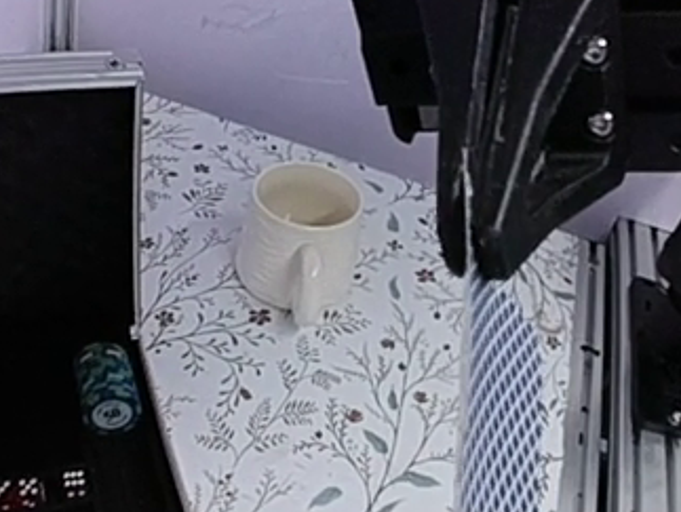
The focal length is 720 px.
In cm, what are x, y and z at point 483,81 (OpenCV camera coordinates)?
(3.0, -3.7, 14.7)

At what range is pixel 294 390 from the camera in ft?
1.715

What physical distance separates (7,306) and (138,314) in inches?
3.59

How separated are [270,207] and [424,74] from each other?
0.383 meters

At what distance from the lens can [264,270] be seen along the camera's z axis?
568mm

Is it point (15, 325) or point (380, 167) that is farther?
point (380, 167)

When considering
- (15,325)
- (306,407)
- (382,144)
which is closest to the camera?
(15,325)

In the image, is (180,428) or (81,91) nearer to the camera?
(81,91)

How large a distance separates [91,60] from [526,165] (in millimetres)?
285

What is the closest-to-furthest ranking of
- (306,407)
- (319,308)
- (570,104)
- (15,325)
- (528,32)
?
(528,32) < (570,104) < (15,325) < (306,407) < (319,308)

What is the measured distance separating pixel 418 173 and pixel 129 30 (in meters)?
0.405

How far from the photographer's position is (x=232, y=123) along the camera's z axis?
2.598ft

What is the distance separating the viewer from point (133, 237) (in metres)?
0.430

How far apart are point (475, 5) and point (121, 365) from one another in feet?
1.222

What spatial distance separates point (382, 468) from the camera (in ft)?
1.579

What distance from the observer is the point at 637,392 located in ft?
1.839

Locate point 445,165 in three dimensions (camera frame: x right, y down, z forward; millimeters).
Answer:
(21, -18, 139)

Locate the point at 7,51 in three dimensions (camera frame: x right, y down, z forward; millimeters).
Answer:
(-416, -239, 798)

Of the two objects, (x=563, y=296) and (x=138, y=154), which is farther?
(x=563, y=296)

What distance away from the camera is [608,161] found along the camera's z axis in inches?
6.83

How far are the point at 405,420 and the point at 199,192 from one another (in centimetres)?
30.5

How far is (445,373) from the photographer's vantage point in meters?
0.560

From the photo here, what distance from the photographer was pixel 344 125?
0.814 metres
